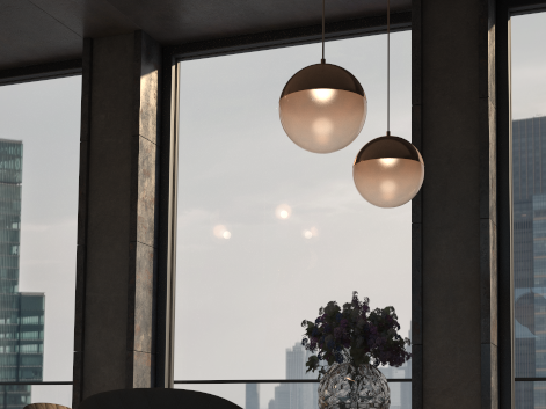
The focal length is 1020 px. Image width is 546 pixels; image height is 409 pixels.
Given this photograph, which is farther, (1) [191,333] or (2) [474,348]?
(1) [191,333]

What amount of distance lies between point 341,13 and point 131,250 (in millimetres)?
1703

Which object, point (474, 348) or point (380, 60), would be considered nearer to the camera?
point (474, 348)

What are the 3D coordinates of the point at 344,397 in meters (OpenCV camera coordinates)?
(0.21, 0.55, 2.88)

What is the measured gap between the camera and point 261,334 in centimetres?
556

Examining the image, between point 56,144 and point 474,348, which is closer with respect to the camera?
point 474,348

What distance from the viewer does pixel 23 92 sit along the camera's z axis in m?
6.47

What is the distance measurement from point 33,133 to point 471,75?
274cm

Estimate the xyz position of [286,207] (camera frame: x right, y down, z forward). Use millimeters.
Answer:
(76, 23, 5667)

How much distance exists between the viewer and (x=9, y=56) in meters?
6.31

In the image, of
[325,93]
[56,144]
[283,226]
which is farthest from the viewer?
[56,144]

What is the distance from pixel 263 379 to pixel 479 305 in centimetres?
129

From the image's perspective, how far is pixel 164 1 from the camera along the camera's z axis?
5.54 meters

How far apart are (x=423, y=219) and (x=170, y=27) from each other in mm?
1848

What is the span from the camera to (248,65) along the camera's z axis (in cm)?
594

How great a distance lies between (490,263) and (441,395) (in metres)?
0.68

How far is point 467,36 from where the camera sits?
17.1 ft

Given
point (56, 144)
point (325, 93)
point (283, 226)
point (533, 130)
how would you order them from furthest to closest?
point (56, 144)
point (283, 226)
point (533, 130)
point (325, 93)

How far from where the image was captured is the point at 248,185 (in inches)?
228

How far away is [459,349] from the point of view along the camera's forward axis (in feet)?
16.0

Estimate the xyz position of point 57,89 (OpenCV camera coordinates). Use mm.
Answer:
(-1318, -692, 6388)

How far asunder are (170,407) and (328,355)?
3.61ft

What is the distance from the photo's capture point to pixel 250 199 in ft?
18.9
